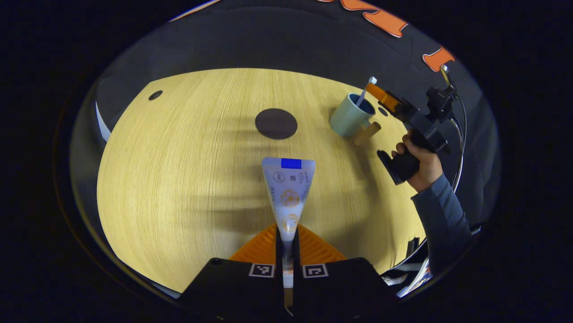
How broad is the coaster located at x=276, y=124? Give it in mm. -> 104 millimeters
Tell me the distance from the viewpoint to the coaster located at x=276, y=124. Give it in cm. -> 32.5 centimeters
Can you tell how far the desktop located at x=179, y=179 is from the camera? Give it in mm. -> 218 millimeters
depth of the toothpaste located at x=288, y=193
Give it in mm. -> 123 millimeters
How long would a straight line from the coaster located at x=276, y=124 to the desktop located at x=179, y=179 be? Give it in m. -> 0.254 meters
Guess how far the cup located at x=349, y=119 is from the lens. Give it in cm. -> 29.6 centimeters
